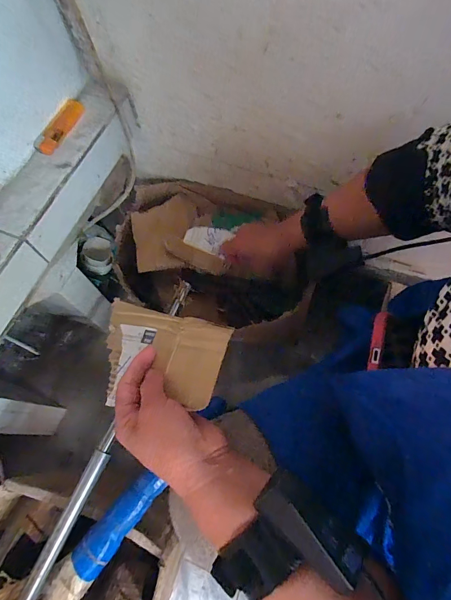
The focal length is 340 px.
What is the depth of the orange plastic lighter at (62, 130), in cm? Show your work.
Edges: (80, 101), (40, 152)
True size ≈ 8.7 cm
Size in the image = √((80 - 40)² + (152 - 101)²) = 65 px
Depth = focal length × true size / size in the image = 340 × 8.7 / 65 = 45.5 cm
